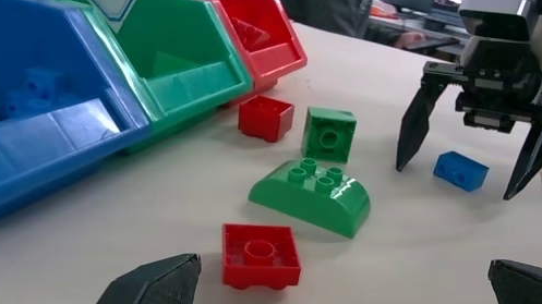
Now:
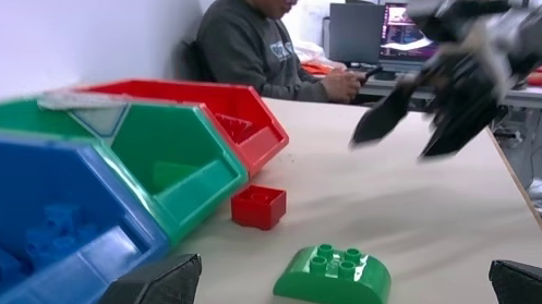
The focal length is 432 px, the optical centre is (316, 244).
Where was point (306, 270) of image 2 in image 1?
[284, 179]
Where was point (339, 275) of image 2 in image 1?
[316, 189]
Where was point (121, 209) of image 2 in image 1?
[104, 83]
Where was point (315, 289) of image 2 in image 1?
[289, 199]
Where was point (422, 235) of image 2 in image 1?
[418, 175]
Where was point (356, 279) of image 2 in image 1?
[332, 197]
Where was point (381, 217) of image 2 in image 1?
[381, 151]
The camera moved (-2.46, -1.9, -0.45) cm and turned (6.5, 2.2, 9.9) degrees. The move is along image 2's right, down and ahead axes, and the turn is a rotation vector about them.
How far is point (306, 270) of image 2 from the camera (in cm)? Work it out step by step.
Same point in image 1: (284, 179)
Lens distortion: small
Without the rotation = (284, 179) rotated by (-6.5, -2.2, -9.9) degrees = (261, 236)
Disparity in x = 261 - 306 = -45 px
Pixels from centre = 261 - 316 = -55 px
Depth = (focal length * move right - pixels from centre * move ahead) / disparity = (432 * (-2.46) - (-55) * (-0.45)) / (-45) = (-1062.72 - 24.75) / (-45) = -1087.47 / (-45) = 24.2 cm
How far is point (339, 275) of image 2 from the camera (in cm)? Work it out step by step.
Same point in image 1: (316, 189)
Lens distortion: small
Without the rotation = (316, 189) rotated by (-6.5, -2.2, -9.9) degrees = (294, 240)
Disparity in x = 294 - 339 = -45 px
Pixels from centre = 294 - 316 = -22 px
Depth = (focal length * move right - pixels from centre * move ahead) / disparity = (432 * (-2.46) - (-22) * (-0.45)) / (-45) = (-1062.72 - 9.9) / (-45) = -1072.62 / (-45) = 23.8 cm
